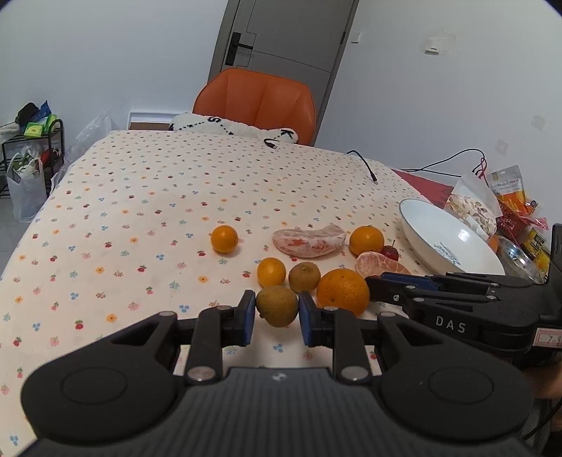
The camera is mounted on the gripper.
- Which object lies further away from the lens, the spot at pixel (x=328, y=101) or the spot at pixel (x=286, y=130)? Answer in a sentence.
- The spot at pixel (x=328, y=101) is further.
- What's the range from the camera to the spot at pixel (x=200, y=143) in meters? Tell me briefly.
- Estimated at 0.471 meters.
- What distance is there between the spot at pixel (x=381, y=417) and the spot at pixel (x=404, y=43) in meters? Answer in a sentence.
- It comes to 1.639 meters.
